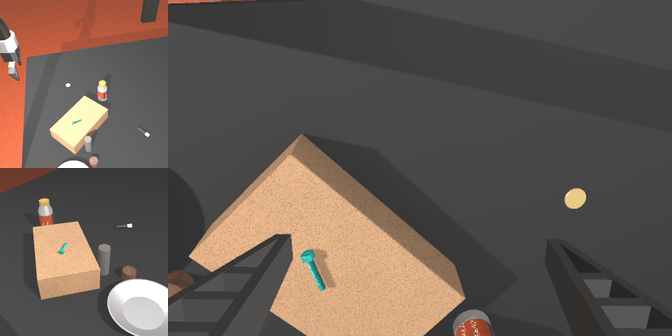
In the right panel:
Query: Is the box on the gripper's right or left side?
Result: left
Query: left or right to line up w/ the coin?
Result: right
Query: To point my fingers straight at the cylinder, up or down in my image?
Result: down
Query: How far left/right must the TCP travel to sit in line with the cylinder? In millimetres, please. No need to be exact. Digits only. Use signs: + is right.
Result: -244
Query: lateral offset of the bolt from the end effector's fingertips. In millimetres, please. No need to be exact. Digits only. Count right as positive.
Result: -99
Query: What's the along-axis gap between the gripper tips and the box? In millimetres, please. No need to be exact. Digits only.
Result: 233
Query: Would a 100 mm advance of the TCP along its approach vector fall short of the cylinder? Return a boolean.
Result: true
